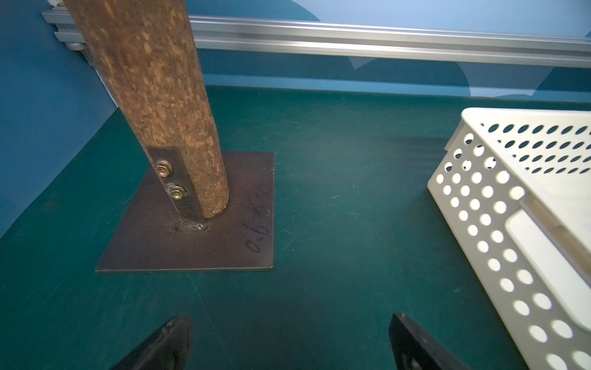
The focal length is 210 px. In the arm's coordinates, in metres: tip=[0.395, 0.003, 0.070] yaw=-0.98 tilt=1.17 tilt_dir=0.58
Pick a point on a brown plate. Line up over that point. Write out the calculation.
Brown plate: at (197, 236)
Going straight down, the gripper lands at: (289, 338)
Offset right in the picture ≈ -0.079 m
Offset up in the picture ≈ 0.069 m
Picture right, in the arm's axes = (cos(yaw), sin(yaw)) = (cos(-0.98), sin(-0.98)) = (0.557, -0.830)
Picture up, in the arm's axes = (-sin(yaw), cos(yaw)) = (0.830, 0.557)
Move = offset right × picture right + offset up × picture up = -0.079 × (0.557, -0.830) + 0.069 × (0.830, 0.557) = (0.013, 0.104) m
Target = tip + move = (0.395, 0.003) + (0.013, 0.104) = (0.408, 0.107) m
Length of the move = √(0.013² + 0.104²) = 0.105 m
Lined up before moving (within 0.02 m)? 0.105 ≥ 0.02, so no
